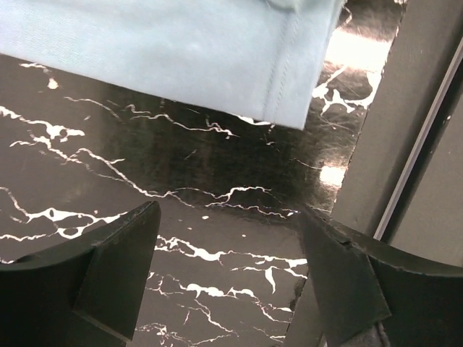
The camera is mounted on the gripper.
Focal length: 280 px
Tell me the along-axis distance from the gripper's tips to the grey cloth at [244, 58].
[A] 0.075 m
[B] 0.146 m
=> [A] 0.075 m
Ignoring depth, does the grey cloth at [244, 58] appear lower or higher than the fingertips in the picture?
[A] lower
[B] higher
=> [B] higher
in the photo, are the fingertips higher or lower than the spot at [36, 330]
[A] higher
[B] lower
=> [A] higher
